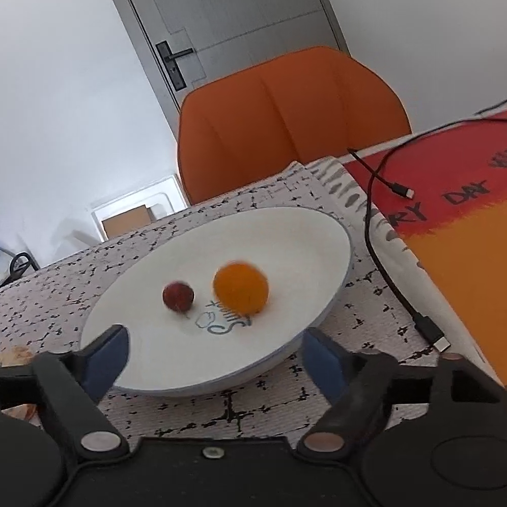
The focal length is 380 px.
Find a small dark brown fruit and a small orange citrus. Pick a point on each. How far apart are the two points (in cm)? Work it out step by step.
Small dark brown fruit: at (178, 297), depth ≈ 29.4 cm
Small orange citrus: at (241, 285), depth ≈ 25.5 cm
Offset in the image plane ≈ 4.8 cm
Depth offset = 29.4 − 25.5 = 3.9 cm
Straight-line distance = √(offset in the image plane² + depth offset²) = √(4.8² + 3.9²) = 6.2 cm
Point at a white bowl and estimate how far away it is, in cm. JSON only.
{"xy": [209, 349], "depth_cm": 24.8}
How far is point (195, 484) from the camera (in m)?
0.048
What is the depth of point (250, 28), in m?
1.468
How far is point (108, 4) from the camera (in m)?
1.417
